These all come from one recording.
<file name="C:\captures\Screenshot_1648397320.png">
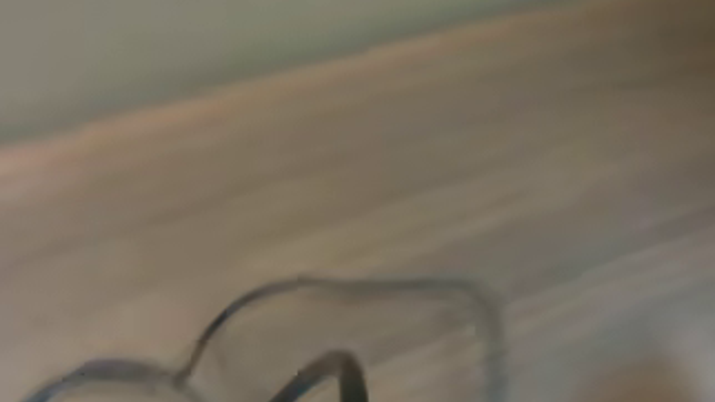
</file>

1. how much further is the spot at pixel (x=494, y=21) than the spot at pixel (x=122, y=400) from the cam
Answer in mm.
about 212mm
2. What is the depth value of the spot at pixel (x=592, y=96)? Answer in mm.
about 537mm
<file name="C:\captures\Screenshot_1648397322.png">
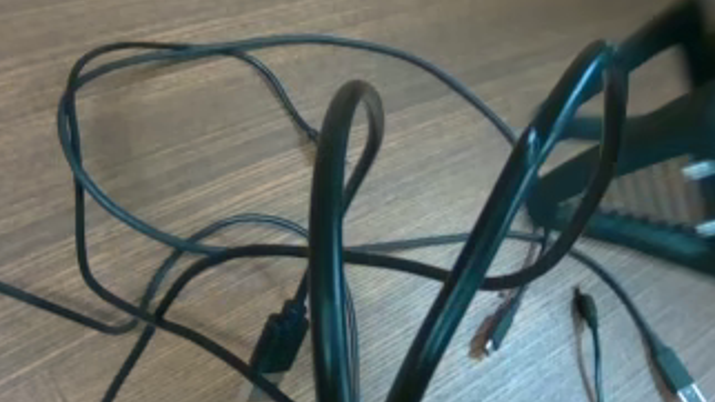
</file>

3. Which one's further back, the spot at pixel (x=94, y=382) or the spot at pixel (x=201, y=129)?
the spot at pixel (x=201, y=129)
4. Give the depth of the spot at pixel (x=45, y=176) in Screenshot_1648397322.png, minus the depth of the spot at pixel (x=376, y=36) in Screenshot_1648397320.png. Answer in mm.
-229mm
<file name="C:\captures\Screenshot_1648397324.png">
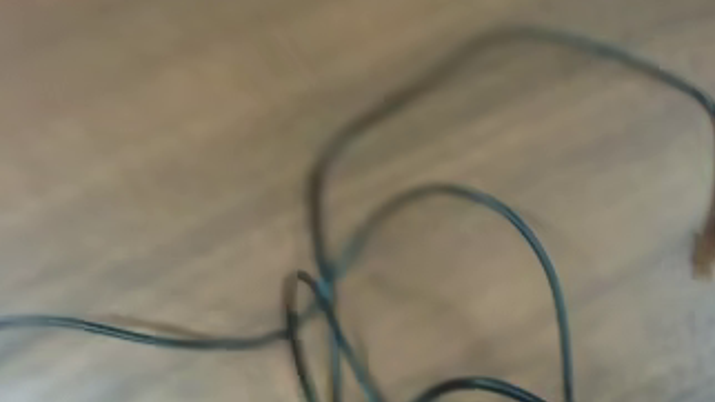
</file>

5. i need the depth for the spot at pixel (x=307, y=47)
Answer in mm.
about 370mm
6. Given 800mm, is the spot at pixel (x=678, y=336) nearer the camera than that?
yes
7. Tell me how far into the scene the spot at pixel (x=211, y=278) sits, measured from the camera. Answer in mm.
about 325mm
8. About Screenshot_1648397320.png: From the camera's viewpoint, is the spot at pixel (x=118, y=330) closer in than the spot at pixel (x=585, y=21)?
yes
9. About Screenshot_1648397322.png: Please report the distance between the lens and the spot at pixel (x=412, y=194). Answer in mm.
about 423mm
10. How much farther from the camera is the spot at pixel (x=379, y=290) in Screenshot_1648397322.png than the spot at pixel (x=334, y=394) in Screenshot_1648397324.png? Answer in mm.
78mm
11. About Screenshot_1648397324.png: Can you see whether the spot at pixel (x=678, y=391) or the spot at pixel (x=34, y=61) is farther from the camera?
the spot at pixel (x=34, y=61)
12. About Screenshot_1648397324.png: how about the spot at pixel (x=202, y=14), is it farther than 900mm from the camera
no
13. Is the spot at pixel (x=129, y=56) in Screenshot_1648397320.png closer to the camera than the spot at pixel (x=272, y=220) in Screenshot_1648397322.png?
no
